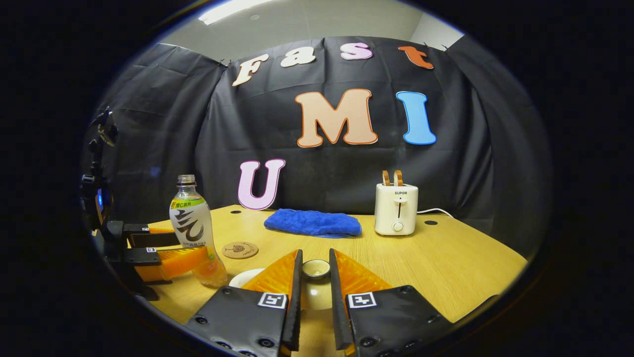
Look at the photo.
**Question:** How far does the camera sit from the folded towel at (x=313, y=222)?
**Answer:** 0.51m

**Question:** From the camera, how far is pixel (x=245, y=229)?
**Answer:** 0.49m

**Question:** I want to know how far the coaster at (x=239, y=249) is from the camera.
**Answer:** 0.33m

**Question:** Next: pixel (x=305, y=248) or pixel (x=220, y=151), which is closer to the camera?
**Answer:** Pixel (x=305, y=248)

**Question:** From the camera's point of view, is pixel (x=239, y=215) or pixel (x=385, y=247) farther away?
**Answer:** Pixel (x=239, y=215)

